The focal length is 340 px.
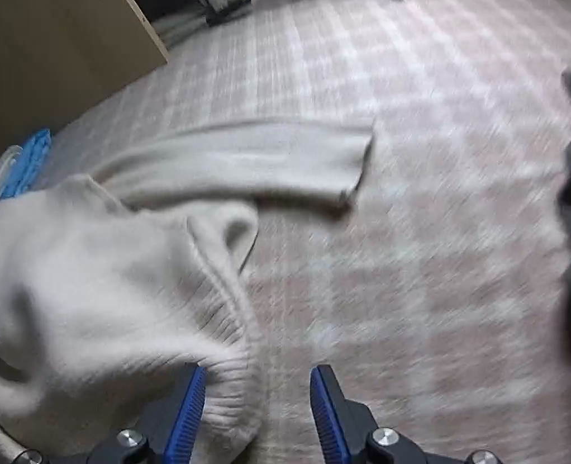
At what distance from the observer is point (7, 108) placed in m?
0.41

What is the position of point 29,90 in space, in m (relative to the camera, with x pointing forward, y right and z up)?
(0.398, -0.387, 0.244)

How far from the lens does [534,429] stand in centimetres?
12.1

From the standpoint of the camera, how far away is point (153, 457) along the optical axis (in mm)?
62

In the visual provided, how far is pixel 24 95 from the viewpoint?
0.40 m

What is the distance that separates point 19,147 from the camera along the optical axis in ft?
1.53

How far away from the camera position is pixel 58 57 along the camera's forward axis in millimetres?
371

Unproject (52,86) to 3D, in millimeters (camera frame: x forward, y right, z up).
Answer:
(402, -341, 240)

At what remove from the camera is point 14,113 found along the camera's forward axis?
0.42 meters

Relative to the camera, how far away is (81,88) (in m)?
0.42

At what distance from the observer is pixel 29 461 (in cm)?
5.0

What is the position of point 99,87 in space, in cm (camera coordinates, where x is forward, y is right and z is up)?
(42.0, -26.3, 22.4)
